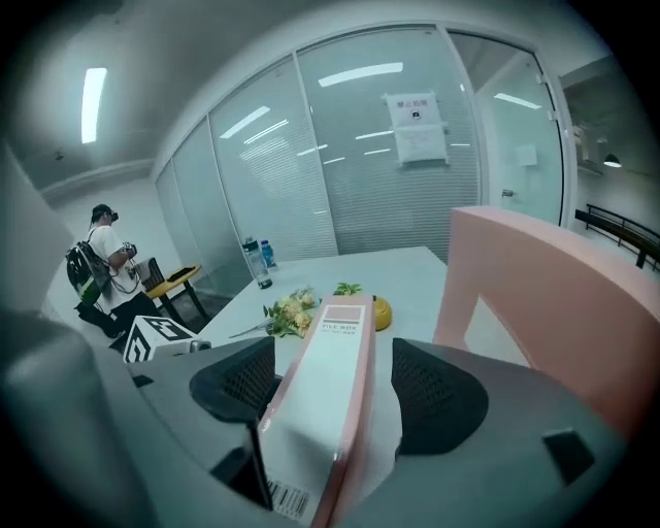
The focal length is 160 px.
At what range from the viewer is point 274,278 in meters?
0.84

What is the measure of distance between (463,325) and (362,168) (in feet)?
3.59

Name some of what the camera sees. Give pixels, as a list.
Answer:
- person (102, 263)

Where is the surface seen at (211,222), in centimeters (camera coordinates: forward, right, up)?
(167.0, -146.7, 51.8)

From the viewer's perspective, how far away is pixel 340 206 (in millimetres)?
1124

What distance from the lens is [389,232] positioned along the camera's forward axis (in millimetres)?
1097

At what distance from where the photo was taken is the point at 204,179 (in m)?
1.42

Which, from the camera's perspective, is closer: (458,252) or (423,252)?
(458,252)

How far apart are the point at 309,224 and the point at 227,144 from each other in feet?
3.91

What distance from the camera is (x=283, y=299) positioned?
49.4 centimetres

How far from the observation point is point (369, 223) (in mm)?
1114

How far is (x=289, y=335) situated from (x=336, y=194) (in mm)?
993

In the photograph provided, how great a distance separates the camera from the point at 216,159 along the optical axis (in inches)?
49.12

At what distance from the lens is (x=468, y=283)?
0.396 feet

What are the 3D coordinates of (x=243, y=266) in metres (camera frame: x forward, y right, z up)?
(1.795, -1.043, -0.043)

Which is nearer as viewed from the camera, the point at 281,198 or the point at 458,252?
the point at 458,252

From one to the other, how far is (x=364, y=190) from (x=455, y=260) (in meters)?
1.02

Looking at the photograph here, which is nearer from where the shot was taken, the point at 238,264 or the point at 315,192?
the point at 315,192
